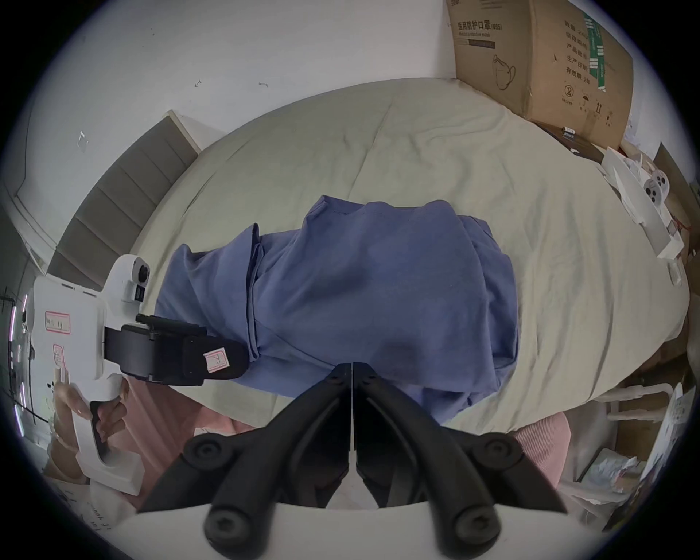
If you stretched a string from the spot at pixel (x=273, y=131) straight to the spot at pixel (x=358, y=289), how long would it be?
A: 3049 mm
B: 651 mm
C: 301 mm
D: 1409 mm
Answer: B
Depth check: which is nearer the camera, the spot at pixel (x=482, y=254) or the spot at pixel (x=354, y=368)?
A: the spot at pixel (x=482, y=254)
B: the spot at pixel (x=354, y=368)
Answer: B
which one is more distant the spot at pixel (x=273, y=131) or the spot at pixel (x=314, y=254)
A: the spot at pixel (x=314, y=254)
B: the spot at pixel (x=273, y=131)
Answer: B
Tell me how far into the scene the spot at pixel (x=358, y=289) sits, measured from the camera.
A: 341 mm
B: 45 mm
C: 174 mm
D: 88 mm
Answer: C
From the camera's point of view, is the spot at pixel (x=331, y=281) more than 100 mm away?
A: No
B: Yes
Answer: B
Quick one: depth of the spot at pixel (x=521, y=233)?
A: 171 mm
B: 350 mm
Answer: A
